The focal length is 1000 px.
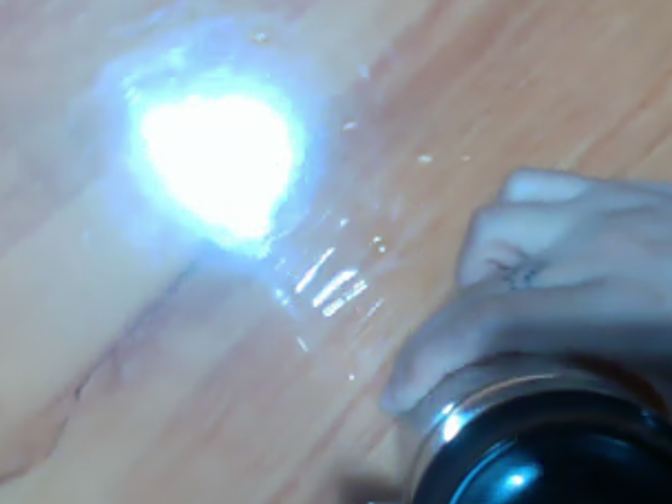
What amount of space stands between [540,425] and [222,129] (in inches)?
6.02

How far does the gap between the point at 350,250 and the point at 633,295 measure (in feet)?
0.29

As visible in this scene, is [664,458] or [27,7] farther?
[27,7]

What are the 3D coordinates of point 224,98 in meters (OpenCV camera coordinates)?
(-0.033, -0.046, 0.301)

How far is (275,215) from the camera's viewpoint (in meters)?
0.30

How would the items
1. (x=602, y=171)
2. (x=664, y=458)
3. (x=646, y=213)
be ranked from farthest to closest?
(x=602, y=171)
(x=646, y=213)
(x=664, y=458)

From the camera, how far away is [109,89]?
0.30m

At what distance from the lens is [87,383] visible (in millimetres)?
302

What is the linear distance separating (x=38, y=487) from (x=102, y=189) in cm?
9.1

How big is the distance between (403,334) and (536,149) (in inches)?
2.71

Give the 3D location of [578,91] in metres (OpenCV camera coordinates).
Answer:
(0.073, -0.048, 0.299)

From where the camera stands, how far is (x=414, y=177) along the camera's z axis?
30.0 centimetres

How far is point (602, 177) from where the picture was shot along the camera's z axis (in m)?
0.30

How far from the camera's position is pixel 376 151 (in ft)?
0.98

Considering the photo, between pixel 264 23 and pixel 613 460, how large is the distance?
0.18 metres

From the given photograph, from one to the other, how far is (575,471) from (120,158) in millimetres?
176

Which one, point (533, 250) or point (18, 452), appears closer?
point (533, 250)

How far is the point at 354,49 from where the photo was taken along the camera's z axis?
30.0 centimetres

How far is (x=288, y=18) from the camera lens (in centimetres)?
30.0

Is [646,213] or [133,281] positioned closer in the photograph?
[646,213]

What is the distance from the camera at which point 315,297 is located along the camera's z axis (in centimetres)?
30.1

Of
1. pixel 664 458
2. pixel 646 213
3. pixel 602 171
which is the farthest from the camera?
pixel 602 171

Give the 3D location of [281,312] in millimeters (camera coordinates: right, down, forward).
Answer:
(-16, 18, 301)
